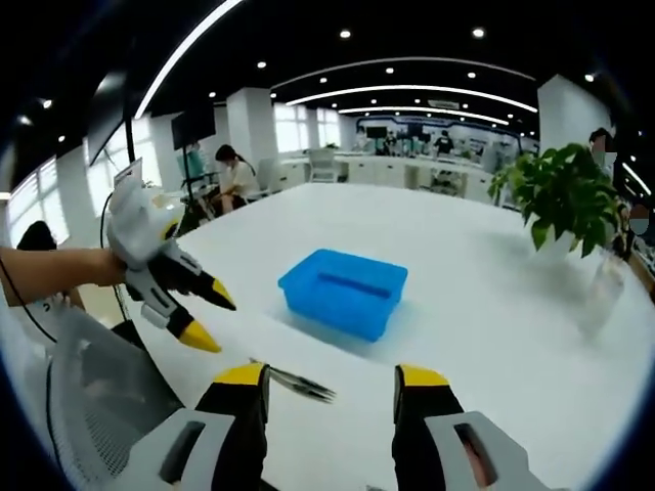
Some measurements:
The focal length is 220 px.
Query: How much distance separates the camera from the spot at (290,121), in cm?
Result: Looks like 480.8 cm.
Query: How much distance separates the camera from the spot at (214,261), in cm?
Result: Looks like 49.7 cm.
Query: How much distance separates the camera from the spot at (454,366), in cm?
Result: Looks like 21.9 cm.
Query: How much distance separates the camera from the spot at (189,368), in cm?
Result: Looks like 23.2 cm.
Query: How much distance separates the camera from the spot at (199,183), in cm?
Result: Looks like 196.4 cm.
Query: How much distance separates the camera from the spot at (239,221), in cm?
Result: Looks like 74.4 cm.
